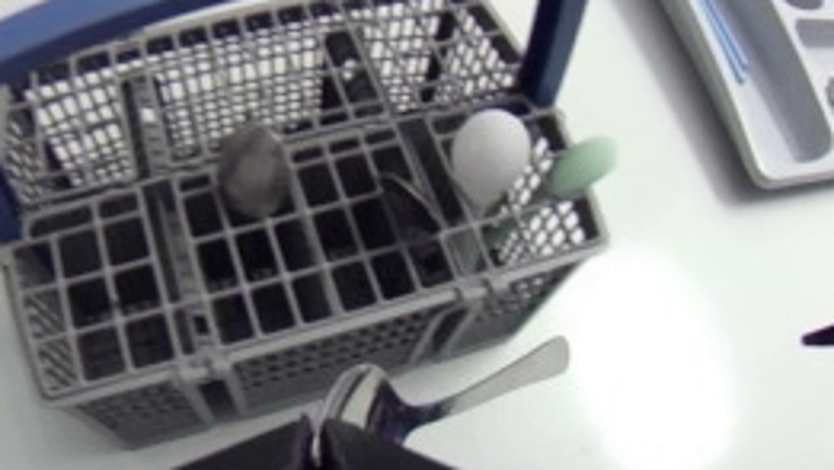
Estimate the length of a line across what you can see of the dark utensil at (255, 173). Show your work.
True span ≈ 3.3 cm
Opposite edges: (255, 126), (255, 219)
Span in pixels = 219 - 126 = 93 px
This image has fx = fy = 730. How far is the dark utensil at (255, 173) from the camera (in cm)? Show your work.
Depth = focal length * true span / span in pixels = 730 * 3.3 / 93 = 25.9 cm
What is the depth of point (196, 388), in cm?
26.7
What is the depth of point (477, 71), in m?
0.300
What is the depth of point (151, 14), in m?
0.178
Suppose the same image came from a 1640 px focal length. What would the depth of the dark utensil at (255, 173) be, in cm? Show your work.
Depth = focal length * true span / span in pixels = 1640 * 3.3 / 93 = 58.2 cm
